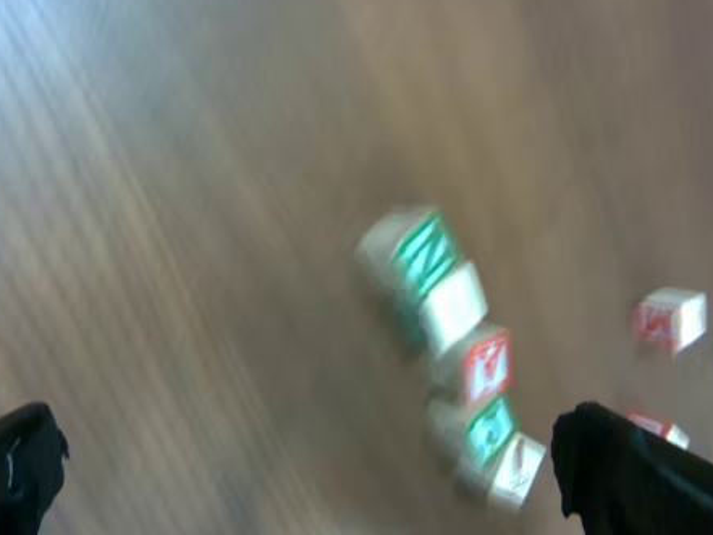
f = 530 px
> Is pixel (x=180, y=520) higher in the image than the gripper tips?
No
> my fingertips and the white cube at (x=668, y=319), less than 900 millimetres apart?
Yes
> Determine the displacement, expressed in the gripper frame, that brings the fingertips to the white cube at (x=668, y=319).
Right: 243 millimetres, then down: 131 millimetres, then forward: 229 millimetres
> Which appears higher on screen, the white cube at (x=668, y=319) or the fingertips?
The white cube at (x=668, y=319)
